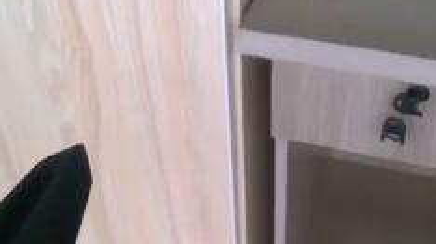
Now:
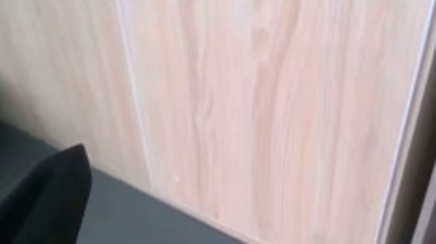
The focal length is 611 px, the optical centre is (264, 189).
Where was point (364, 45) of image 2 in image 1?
[172, 129]
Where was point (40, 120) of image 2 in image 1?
out of view
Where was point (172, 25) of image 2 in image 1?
out of view
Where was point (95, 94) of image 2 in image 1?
out of view
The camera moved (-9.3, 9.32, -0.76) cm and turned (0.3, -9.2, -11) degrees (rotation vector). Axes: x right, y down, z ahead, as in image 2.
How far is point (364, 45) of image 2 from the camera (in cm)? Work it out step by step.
Match in image 1: (172, 129)
Lens distortion: small
Without the rotation = (172, 129) rotated by (-0.3, 9.2, 11) degrees = (283, 126)
Parallax in x = 283 − 364 = -81 px
Pixels from centre = 283 − 264 = 19 px
Depth = (focal length × move right − pixels from centre × move ahead) ÷ parallax = (611 × (-9.3) − 19 × (-0.76)) ÷ (-81) = (-5682.3 − (-14.44)) ÷ (-81) = -5667.86 ÷ (-81) = 70.0 cm
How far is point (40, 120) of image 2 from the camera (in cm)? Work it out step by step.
Match in image 1: out of view, so can't triangulate
Depth ≈ 115.4 cm
